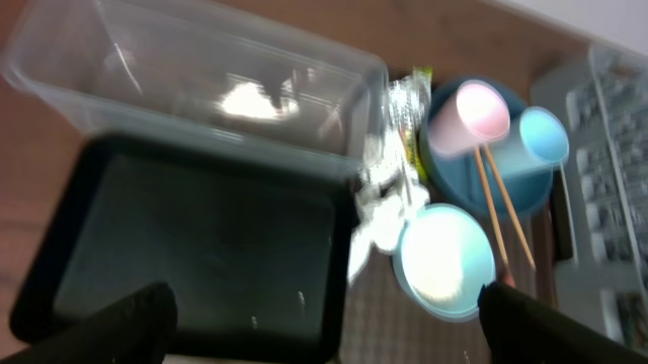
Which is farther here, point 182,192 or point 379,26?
point 379,26

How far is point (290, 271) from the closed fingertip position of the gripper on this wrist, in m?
0.268

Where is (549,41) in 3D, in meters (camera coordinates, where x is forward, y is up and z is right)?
(0.615, 0.266, 0.421)

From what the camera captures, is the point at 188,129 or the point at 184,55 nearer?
the point at 188,129

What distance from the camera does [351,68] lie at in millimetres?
365

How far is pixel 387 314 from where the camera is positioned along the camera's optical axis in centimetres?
36.9

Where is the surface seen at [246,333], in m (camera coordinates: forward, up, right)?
(0.324, -0.149, -0.079)

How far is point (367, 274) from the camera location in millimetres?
377

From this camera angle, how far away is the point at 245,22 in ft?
1.056

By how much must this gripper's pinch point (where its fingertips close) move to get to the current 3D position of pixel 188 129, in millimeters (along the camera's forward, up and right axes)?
(180, 78, -115)

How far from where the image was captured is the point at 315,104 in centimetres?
42.6

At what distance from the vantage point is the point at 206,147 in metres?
0.317

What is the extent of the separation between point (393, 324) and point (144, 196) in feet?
0.986

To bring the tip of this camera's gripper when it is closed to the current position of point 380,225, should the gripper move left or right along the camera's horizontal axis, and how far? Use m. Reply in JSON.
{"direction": "right", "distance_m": 0.057}

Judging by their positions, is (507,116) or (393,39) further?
(393,39)

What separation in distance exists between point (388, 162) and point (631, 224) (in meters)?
0.299

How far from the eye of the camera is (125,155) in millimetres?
338

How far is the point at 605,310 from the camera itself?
39.0 centimetres

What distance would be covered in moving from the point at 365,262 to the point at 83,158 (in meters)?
0.303

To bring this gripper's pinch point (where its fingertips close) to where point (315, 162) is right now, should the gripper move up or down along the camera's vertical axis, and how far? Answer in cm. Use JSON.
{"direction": "up", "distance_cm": 5.4}

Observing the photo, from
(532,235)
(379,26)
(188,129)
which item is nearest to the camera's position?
(188,129)

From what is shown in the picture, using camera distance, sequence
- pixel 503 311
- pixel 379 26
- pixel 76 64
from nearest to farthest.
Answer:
1. pixel 503 311
2. pixel 76 64
3. pixel 379 26

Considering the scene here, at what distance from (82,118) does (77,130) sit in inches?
2.25

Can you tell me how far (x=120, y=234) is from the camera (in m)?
0.318

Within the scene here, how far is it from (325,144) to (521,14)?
501mm

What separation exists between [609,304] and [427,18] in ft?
1.556

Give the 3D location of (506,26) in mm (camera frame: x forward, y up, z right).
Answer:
(592, 284, 328)
